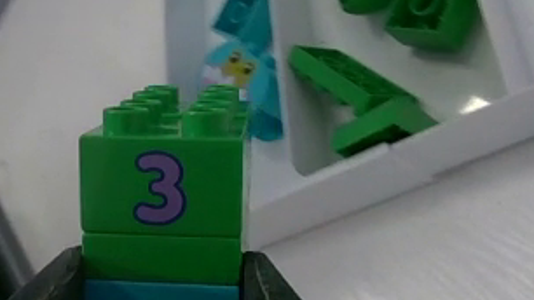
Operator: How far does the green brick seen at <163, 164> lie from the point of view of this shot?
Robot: Around 13.3cm.
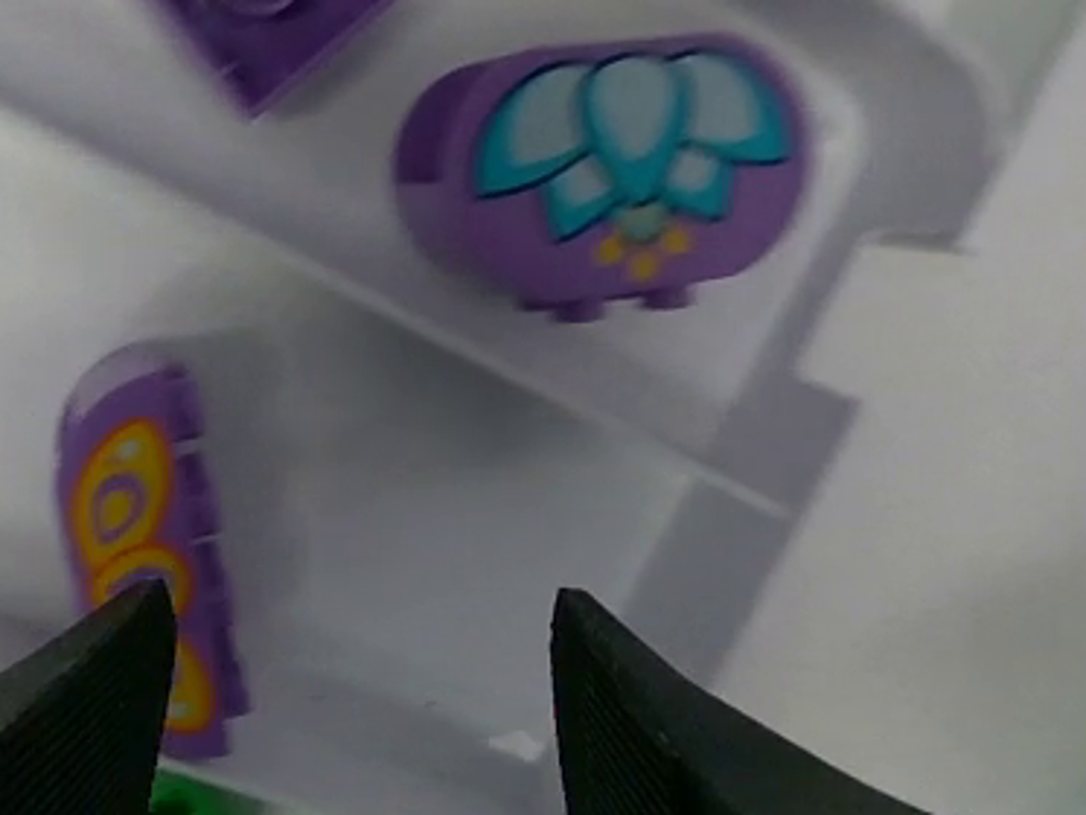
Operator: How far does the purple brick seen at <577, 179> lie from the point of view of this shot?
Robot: Around 17.3cm.
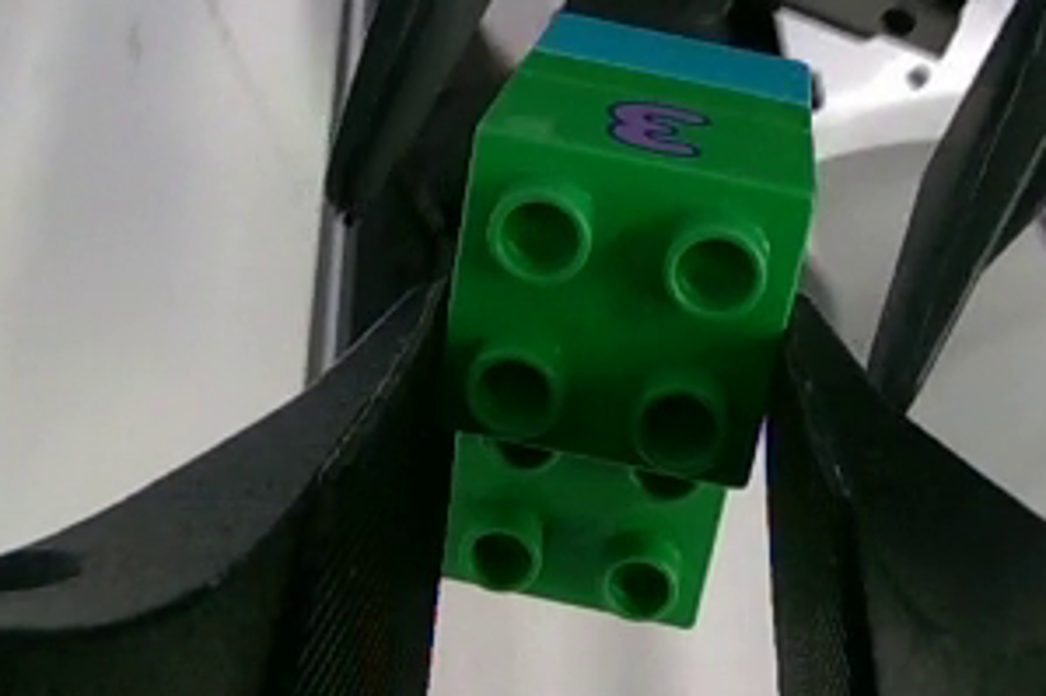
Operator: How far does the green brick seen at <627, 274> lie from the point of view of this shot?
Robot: Around 12.2cm.
